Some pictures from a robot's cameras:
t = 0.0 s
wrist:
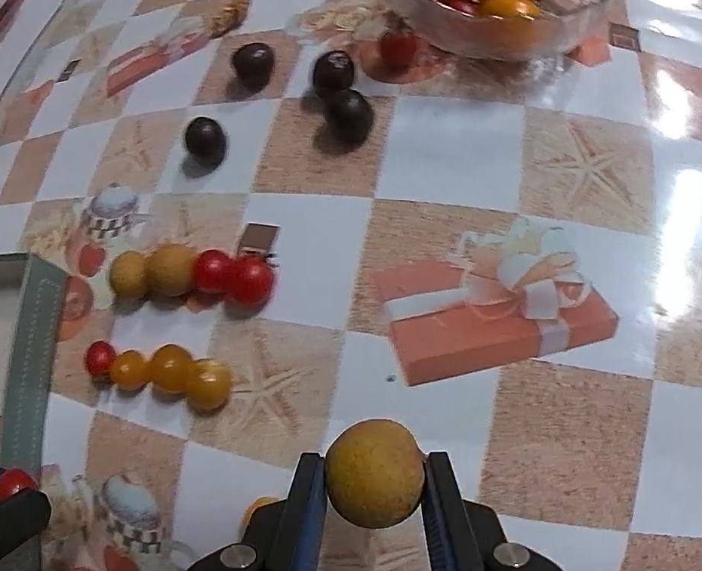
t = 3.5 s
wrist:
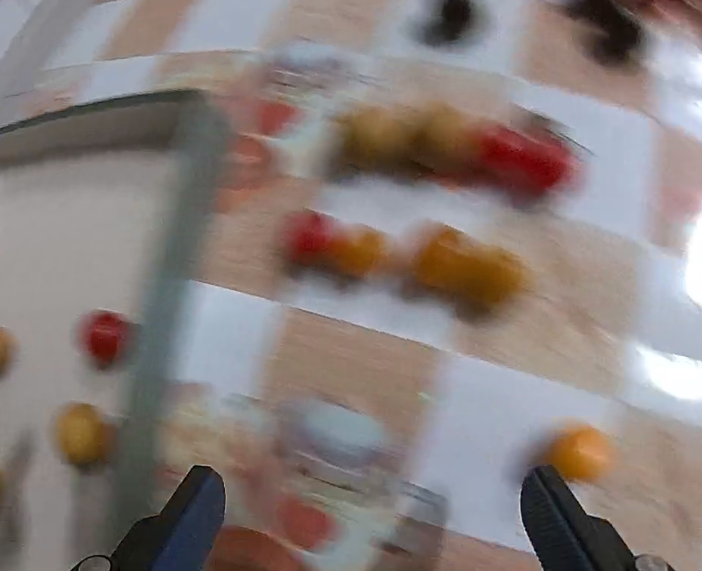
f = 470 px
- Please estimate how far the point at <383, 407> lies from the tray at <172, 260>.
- 102 mm
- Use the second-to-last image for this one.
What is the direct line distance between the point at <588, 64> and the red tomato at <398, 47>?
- 106 mm
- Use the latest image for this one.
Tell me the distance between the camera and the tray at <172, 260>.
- 178 mm
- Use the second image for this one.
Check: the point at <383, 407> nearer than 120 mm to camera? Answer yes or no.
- no
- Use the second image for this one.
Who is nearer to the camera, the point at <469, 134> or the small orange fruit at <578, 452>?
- the small orange fruit at <578, 452>
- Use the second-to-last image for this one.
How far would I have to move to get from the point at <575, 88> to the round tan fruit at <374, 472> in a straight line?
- 218 mm
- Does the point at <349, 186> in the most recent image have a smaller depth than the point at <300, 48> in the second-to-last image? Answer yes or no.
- yes
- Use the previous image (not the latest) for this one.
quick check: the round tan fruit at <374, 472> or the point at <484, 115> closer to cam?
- the round tan fruit at <374, 472>
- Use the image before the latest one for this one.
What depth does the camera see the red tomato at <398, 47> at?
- 225 mm
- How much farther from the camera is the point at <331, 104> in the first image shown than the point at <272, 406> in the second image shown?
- 33 mm
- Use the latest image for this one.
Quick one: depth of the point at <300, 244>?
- 184 mm
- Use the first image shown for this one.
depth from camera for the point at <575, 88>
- 211 mm
